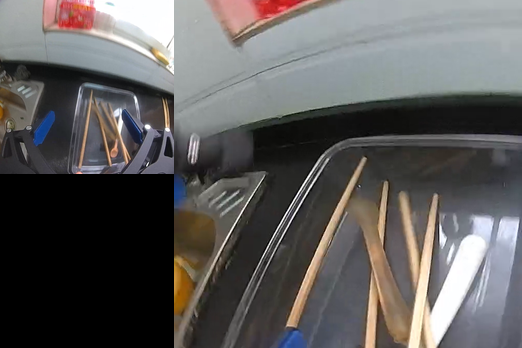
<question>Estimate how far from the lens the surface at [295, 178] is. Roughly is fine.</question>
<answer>39cm</answer>
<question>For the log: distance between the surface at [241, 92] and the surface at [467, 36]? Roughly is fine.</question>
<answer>37cm</answer>
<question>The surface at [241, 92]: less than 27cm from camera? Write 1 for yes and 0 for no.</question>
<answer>0</answer>
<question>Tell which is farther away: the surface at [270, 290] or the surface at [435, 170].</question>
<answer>the surface at [435, 170]</answer>
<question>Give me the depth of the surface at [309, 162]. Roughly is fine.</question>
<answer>40cm</answer>
